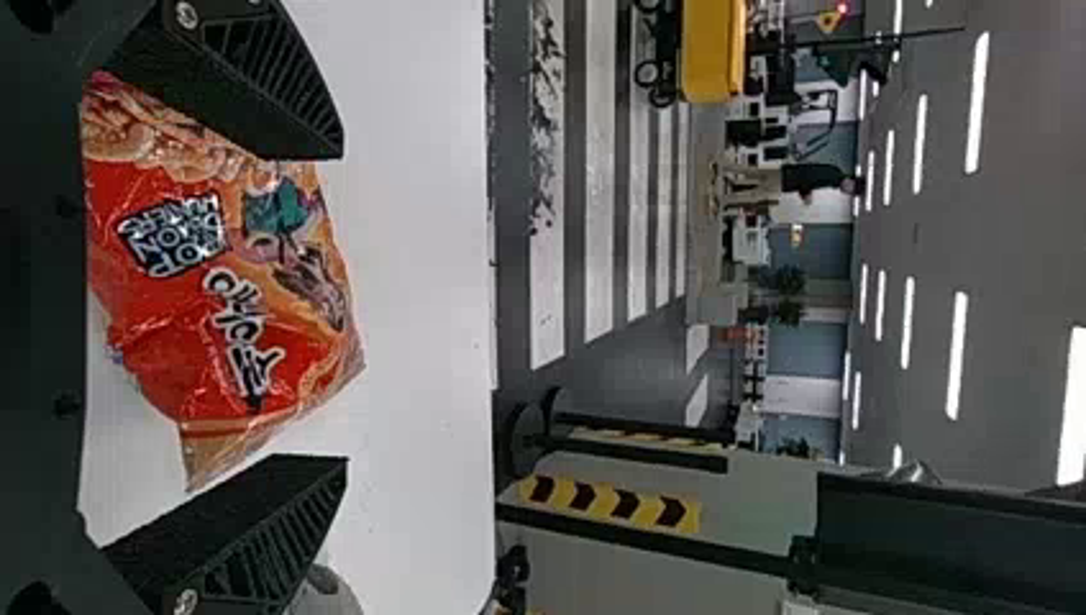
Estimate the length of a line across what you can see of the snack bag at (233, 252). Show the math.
True size ≈ 12.6 cm
Endpoints: (99, 294), (329, 223)
Size in pixels = √((329 - 99)² + (294 - 223)²) = 241 px
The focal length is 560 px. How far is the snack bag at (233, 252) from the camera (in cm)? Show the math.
Depth = focal length · true size / size in pixels = 560 · 12.6 / 241 = 29.3 cm
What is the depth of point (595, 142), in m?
3.25
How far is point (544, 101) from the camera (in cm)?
256.7
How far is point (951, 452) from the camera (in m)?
5.35
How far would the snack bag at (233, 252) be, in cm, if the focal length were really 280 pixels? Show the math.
Depth = focal length · true size / size in pixels = 280 · 12.6 / 241 = 14.6 cm
